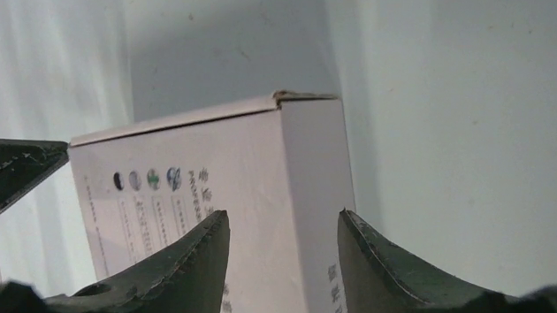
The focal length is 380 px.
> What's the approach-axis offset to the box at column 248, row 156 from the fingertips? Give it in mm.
45 mm
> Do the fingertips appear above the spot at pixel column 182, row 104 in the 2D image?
No
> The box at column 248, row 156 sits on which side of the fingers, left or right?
Left
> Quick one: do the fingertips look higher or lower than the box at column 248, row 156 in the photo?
Lower
